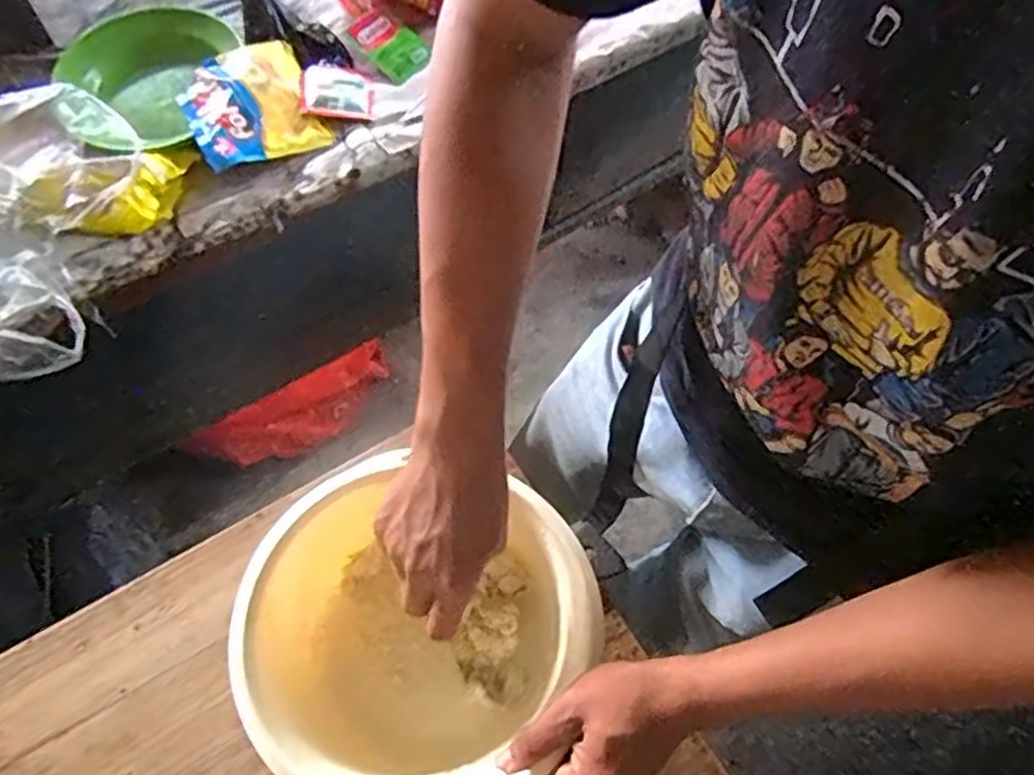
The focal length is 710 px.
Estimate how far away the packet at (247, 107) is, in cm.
78.6
